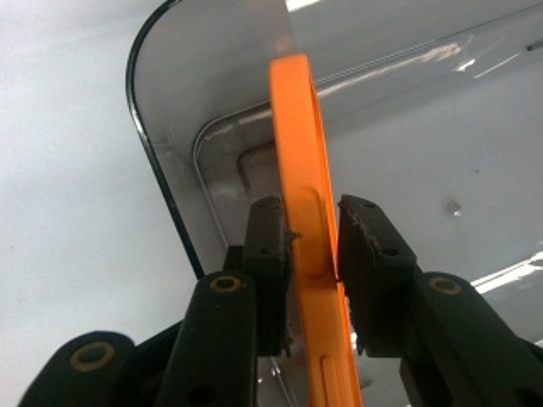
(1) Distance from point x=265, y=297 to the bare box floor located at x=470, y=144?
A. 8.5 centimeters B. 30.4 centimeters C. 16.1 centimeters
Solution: C
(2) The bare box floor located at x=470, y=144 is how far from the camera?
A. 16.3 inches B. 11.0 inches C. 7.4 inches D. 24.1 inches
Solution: C
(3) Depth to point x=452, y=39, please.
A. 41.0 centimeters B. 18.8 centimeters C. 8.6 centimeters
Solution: B
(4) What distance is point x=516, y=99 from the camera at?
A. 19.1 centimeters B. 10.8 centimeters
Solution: A
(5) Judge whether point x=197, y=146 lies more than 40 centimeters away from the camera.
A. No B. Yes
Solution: A
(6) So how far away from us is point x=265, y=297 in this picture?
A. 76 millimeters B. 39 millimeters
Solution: A
